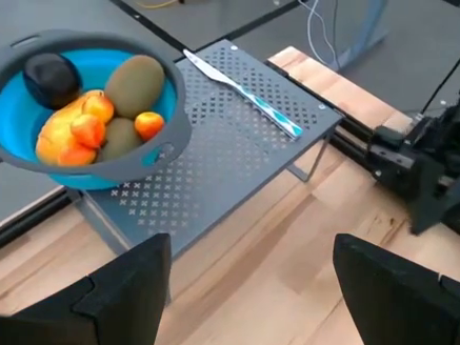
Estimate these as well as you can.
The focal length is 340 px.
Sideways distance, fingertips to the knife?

6.1cm to the right.

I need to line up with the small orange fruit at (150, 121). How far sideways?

8.5cm to the left.

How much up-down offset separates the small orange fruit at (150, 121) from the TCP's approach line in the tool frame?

0.6cm up.

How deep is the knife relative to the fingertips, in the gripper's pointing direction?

34.8cm.

